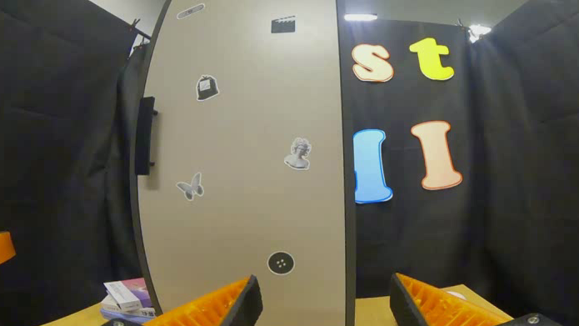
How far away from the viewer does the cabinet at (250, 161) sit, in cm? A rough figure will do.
43 cm
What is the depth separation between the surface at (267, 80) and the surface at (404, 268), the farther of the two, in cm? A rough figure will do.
54 cm
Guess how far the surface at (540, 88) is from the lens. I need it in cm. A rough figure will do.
57 cm
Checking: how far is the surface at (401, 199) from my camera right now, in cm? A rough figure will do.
103 cm
